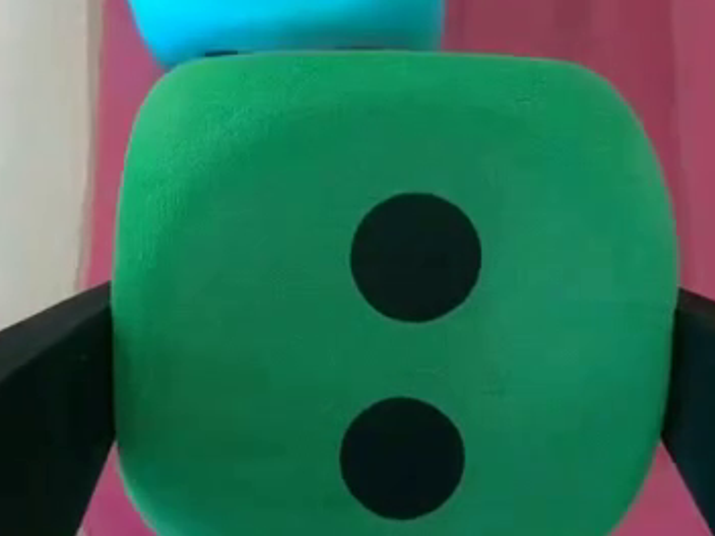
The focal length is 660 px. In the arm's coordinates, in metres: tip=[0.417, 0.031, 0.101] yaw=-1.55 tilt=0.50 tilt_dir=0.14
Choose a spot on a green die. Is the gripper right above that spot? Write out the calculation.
Green die: pixel (393, 287)
Spot straight below the gripper: (385, 298)
Error right in the image: about 0.001 m
Error up in the image: about 0.002 m
Image right, in the arm's axes = (cos(yaw), sin(yaw)) = (cos(-1.55), sin(-1.55)) = (0.021, -1.000)
Image up, in the arm's axes = (-sin(yaw), cos(yaw)) = (1.000, 0.021)
Move = error right * image right + error up * image up = 0.001 * (0.021, -1.000) + 0.002 * (1.000, 0.021) = (0.002, -0.001) m
Goal = tip + move = (0.417, 0.031) + (0.002, -0.001) = (0.419, 0.030) m
Length of the move = sqrt(0.002^2 + (-0.001)^2) = 0.002 m
Lined up (within 0.02 m)? 0.002 < 0.02, so yes
